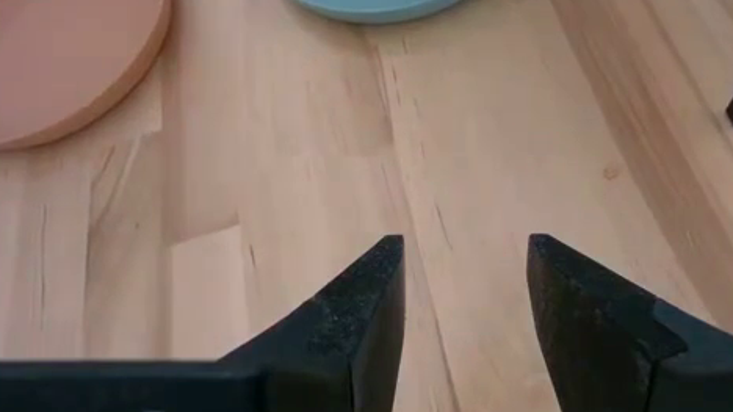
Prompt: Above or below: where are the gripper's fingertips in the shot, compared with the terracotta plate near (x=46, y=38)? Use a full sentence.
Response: In the shot, the gripper's fingertips are below the terracotta plate near (x=46, y=38).

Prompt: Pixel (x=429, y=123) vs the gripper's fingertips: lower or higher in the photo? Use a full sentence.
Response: In the photo, pixel (x=429, y=123) appears higher than the gripper's fingertips.

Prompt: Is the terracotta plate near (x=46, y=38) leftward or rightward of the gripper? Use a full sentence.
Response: To line up with the terracotta plate near (x=46, y=38), the gripper must shift left.

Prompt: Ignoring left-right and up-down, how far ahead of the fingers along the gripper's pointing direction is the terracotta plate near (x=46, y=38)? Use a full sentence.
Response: Ignoring sideways offset, the terracotta plate near (x=46, y=38) is ahead of the fingertips along the tool axis by 0.273 m.

